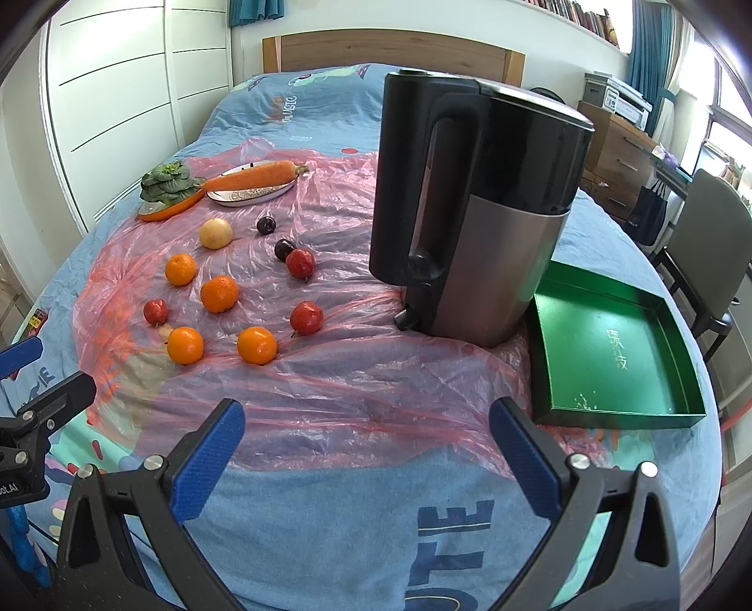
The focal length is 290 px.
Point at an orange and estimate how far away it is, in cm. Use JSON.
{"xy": [257, 344], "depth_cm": 25.3}
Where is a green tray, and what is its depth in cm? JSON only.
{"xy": [609, 355], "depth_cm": 26.0}
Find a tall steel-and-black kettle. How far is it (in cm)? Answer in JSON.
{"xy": [481, 162], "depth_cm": 15.7}
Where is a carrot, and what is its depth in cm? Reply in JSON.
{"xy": [278, 172], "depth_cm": 47.3}
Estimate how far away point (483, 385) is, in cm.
23.6
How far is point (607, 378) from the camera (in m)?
0.241
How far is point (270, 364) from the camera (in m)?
0.256
